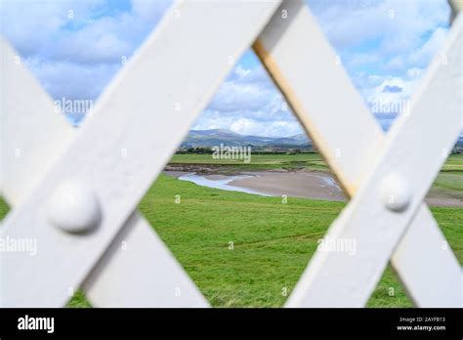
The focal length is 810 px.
Operator: Estimate how far from the lens the domed metal bolt located at (74, 208) is. Measure in centimeters.
Robot: 49 centimetres
Operator: How far is the white fence slat located at (141, 274) from where the picture was taken? Measure in centimeters.
Robot: 53 centimetres
Operator: Give me the depth of the point at (89, 190). Measure in centimeters.
Robot: 50 centimetres
